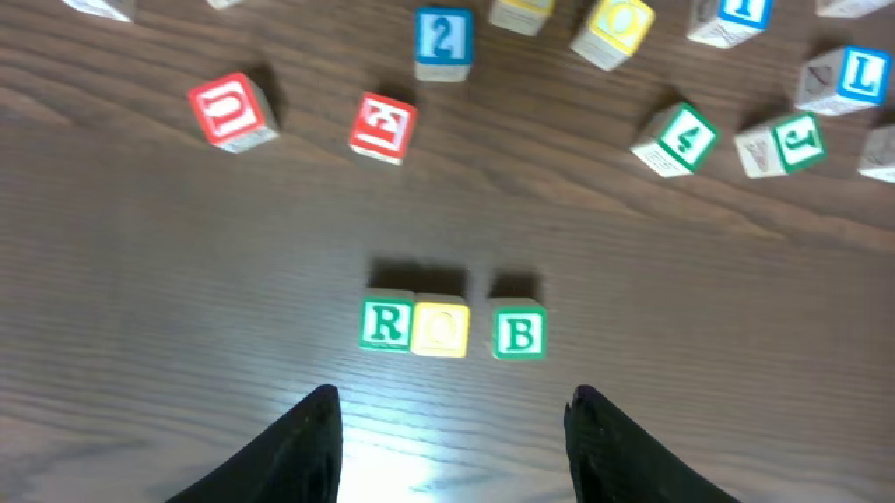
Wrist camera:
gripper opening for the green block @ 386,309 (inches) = 1.1
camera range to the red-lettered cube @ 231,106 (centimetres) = 23.5
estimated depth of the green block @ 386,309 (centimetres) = 25.2
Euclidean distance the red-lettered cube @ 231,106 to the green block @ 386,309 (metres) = 0.134
